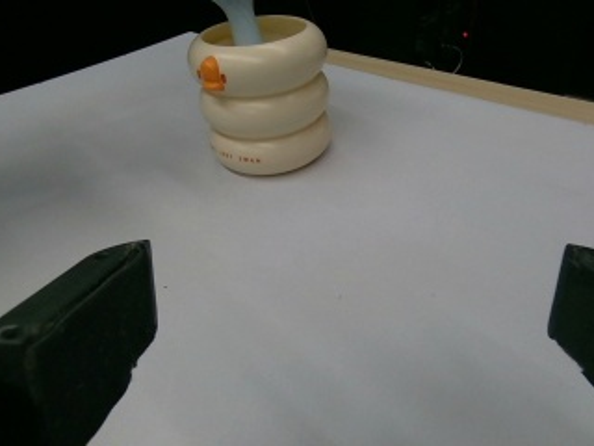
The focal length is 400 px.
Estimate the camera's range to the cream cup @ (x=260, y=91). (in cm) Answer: ~27.7 centimeters
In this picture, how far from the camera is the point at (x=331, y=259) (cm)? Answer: ~24.9 centimeters
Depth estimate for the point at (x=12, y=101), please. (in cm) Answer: ~51.7 centimeters
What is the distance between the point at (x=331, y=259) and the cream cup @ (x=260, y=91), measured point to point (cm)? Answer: ~12.4 centimeters
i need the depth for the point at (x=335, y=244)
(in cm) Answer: ~25.8 centimeters
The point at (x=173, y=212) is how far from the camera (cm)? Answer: ~30.3 centimeters
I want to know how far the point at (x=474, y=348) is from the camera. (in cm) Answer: ~19.1 centimeters
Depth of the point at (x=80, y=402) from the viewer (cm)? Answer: ~6.4 centimeters
